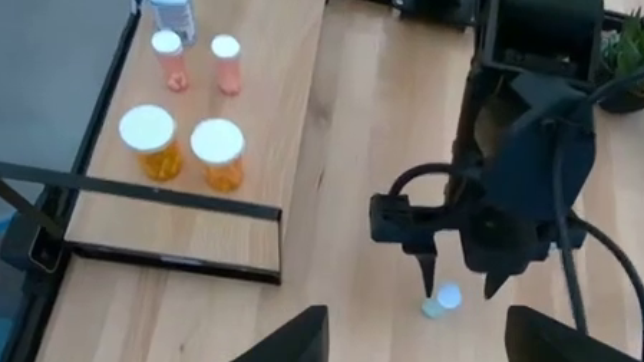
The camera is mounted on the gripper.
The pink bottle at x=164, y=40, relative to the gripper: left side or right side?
left

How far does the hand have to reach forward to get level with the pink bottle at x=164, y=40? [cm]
38.0cm

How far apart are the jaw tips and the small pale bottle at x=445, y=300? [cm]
35.2cm

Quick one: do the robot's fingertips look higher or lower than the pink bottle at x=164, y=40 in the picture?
lower

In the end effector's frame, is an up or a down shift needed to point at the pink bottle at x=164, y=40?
up

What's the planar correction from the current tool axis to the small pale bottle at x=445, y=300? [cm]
right 6.3cm and down 15.0cm

